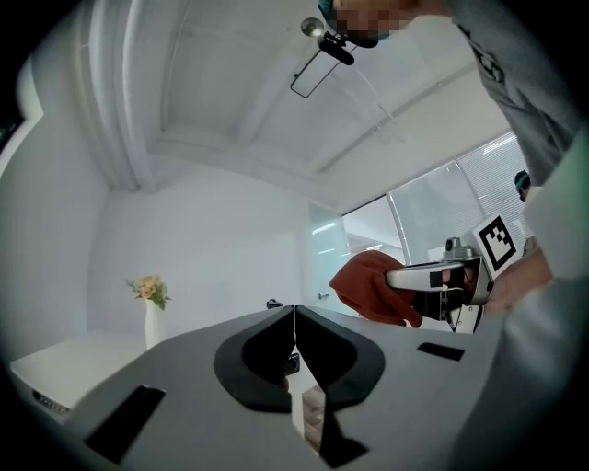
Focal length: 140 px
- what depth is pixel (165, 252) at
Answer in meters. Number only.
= 0.951
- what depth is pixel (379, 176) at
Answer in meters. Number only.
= 1.870
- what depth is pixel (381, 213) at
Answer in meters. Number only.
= 2.013
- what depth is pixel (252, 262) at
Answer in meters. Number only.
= 1.371
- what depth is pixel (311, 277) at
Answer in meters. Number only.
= 1.700
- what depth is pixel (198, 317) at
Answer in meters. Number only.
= 0.936
